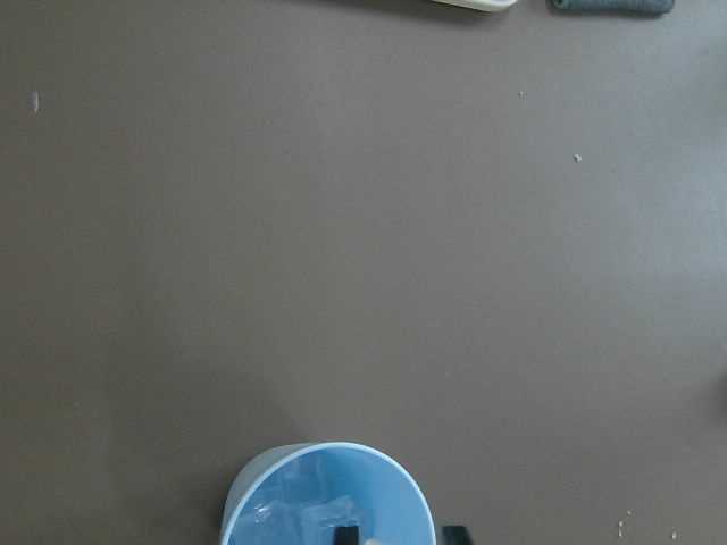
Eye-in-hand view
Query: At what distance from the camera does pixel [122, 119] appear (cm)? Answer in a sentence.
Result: The camera is separated from pixel [122, 119] by 26.1 centimeters.
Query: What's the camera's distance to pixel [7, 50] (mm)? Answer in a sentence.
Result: From the lens, pixel [7, 50] is about 248 millimeters away.
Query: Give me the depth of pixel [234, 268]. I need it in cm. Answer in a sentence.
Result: The distance from the camera to pixel [234, 268] is 26.7 centimeters.
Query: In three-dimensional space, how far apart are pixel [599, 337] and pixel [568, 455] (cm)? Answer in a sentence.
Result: From pixel [599, 337] to pixel [568, 455] it is 7.8 centimeters.
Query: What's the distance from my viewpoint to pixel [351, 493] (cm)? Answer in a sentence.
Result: From the lens, pixel [351, 493] is about 23.5 centimeters away.
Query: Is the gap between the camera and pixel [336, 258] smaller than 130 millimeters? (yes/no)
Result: No.
